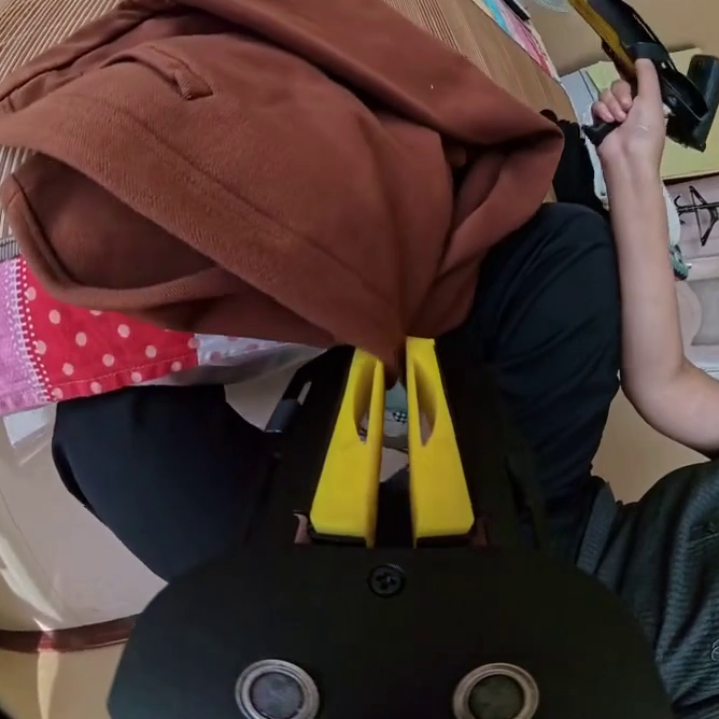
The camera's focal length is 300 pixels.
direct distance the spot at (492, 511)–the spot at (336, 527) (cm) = 4
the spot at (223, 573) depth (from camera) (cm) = 5
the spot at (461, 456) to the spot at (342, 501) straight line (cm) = 3
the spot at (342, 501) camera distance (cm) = 7
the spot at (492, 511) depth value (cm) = 6
